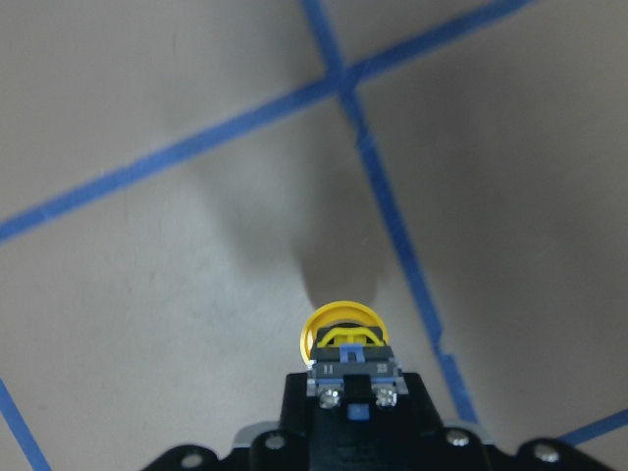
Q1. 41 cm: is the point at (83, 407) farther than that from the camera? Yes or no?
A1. no

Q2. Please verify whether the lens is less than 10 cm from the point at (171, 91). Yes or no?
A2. no

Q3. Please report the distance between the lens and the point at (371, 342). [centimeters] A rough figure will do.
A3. Roughly 16 cm from the viewpoint.

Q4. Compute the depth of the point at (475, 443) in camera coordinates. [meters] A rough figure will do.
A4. Approximately 0.11 m.

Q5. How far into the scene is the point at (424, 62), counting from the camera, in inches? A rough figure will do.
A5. Maybe 9 in.

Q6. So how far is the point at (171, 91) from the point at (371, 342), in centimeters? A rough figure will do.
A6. That's roughly 17 cm.

